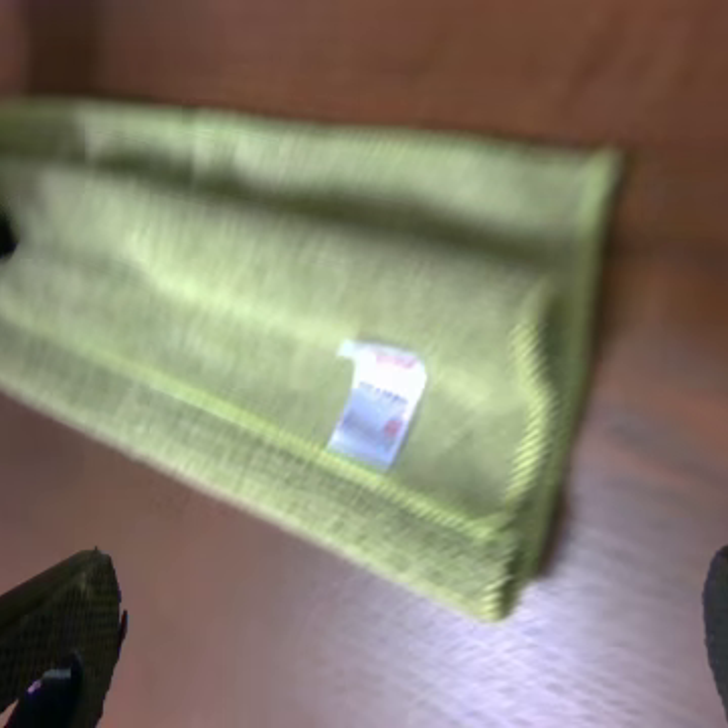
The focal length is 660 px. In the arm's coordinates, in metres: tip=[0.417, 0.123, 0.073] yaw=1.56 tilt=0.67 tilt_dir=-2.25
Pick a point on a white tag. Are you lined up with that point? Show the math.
White tag: pixel (389, 385)
Going straight down, the gripper lands at: (579, 491)
Error right in the picture ≈ -0.056 m
Error up in the picture ≈ 0.025 m
Picture right, in the arm's axes = (cos(yaw), sin(yaw)) = (cos(1.56), sin(1.56)) = (0.011, 1.000)
Picture up, in the arm's axes = (-sin(yaw), cos(yaw)) = (-1.000, 0.011)
Move = error right · picture right + error up · picture up = -0.056 · (0.011, 1.000) + 0.025 · (-1.000, 0.011) = (-0.026, -0.056) m
Goal = tip + move = (0.417, 0.123) + (-0.026, -0.056) = (0.391, 0.067) m
Distance to move = √((-0.026)² + (-0.056)²) = 0.062 m
Lined up (within 0.02 m)? 0.062 ≥ 0.02, so no
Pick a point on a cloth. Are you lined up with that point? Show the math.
Cloth: pixel (239, 241)
Going straight down, the gripper lands at: (579, 491)
Error right in the picture ≈ -0.111 m
Error up in the picture ≈ 0.070 m
Picture right, in the arm's axes = (cos(yaw), sin(yaw)) = (cos(1.56), sin(1.56)) = (0.011, 1.000)
Picture up, in the arm's axes = (-sin(yaw), cos(yaw)) = (-1.000, 0.011)
Move = error right · picture right + error up · picture up = -0.111 · (0.011, 1.000) + 0.070 · (-1.000, 0.011) = (-0.071, -0.110) m
Goal = tip + move = (0.417, 0.123) + (-0.071, -0.110) = (0.346, 0.013) m
Distance to move = √((-0.071)² + (-0.110)²) = 0.131 m
Lined up (within 0.02 m)? 0.131 ≥ 0.02, so no
